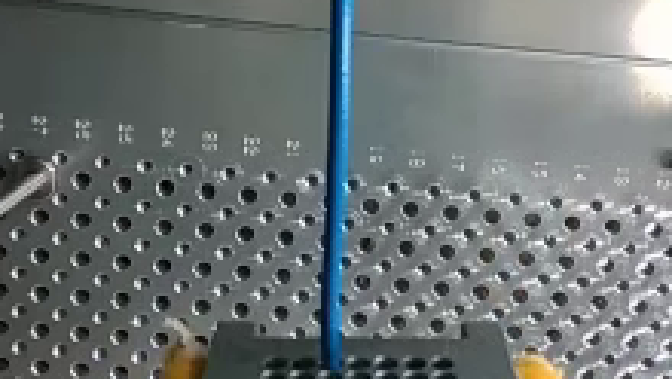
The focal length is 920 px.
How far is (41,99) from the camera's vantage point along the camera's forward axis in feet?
1.43

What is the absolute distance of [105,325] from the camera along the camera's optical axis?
1.521 feet

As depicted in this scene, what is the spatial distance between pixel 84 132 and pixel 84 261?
0.216 feet

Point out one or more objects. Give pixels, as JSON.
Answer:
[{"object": "blue cable", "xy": [340, 117]}]

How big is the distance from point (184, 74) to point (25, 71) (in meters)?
0.07

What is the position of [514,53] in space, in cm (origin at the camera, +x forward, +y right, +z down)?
(43.1, 8.3, -6.3)

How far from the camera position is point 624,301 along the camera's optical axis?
1.511 feet

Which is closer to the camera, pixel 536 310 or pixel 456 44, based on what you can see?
pixel 456 44

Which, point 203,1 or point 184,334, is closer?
point 203,1

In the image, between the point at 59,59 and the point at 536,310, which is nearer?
the point at 59,59

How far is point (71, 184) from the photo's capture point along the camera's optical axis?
0.45 m

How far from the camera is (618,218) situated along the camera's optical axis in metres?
0.45

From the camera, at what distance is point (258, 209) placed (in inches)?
17.68

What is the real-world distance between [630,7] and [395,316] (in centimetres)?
18.4

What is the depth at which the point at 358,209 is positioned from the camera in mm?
450

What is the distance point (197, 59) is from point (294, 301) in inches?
5.02

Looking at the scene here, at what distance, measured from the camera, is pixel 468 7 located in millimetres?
426

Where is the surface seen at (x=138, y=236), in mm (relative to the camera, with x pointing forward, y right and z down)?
(452, -97, 23)
